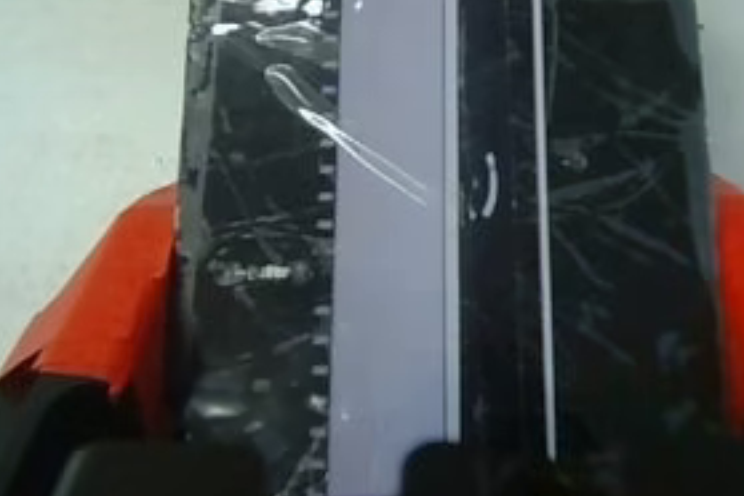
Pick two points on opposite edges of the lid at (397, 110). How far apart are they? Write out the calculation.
True size ~ 6.5 cm
Opposite edges: (186, 117), (700, 100)
Size in the image = sqrt((700 - 186)**2 + (117 - 100)**2) = 514 px
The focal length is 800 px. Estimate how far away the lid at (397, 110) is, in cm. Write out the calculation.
Distance from the camera = focal length * true size / size in the image = 800 * 6.5 / 514 = 10.1 cm
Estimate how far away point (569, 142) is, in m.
0.098
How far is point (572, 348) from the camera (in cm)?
9.3
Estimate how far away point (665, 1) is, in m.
0.102
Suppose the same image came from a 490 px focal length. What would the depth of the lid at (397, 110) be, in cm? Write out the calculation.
Distance from the camera = focal length * true size / size in the image = 490 * 6.5 / 514 = 6.2 cm
